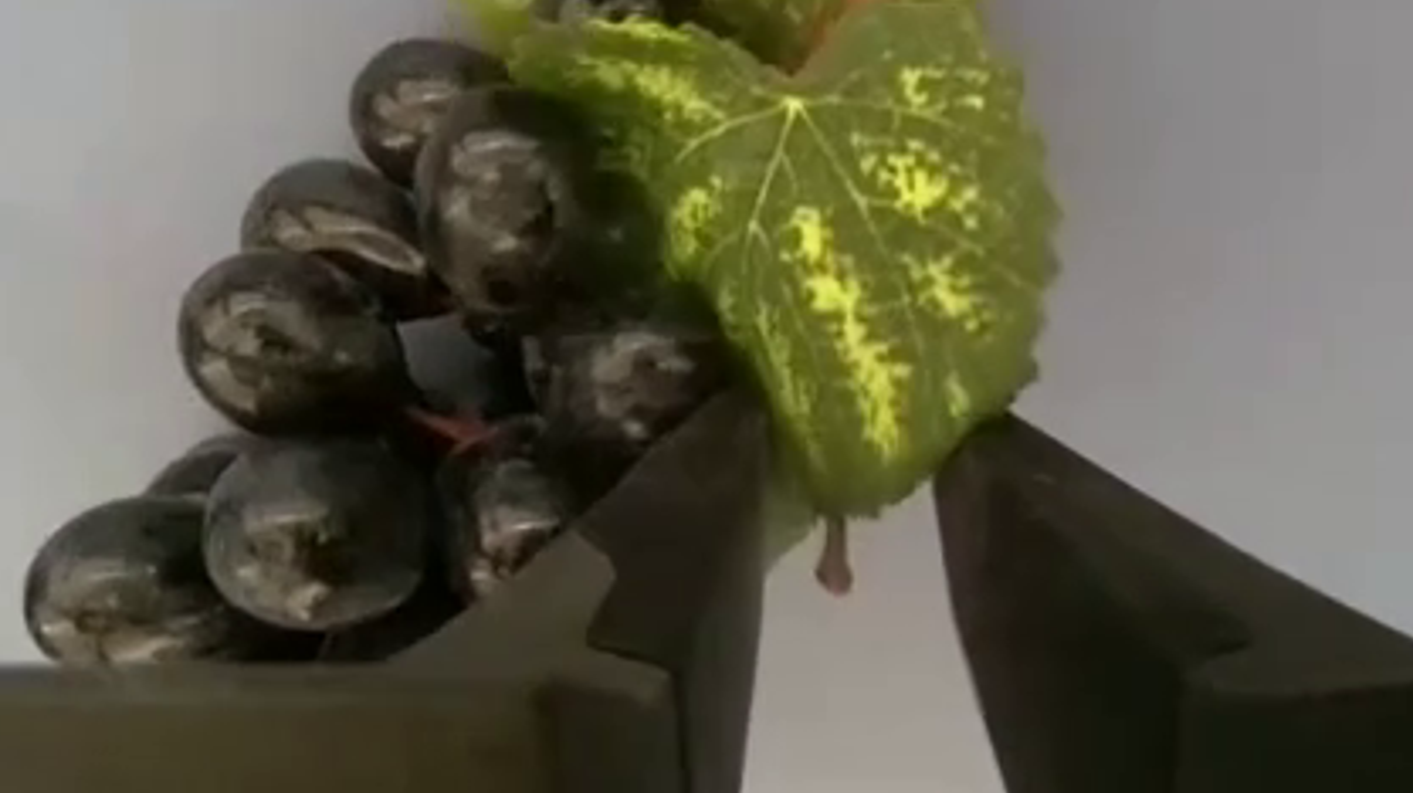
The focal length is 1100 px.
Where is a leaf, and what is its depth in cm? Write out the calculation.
Position in the image: (848, 191)
Edge pixels: (694, 279), (1003, 65)
Apparent size = √((1003 - 694)² + (279 - 65)²) = 376 px
Real size ≈ 3.2 cm
Distance from the camera = focal length × real size / apparent size = 1100 × 3.2 / 376 = 9.4 cm
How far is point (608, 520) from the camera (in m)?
0.075
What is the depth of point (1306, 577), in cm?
15.8
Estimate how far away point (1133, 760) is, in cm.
6.2
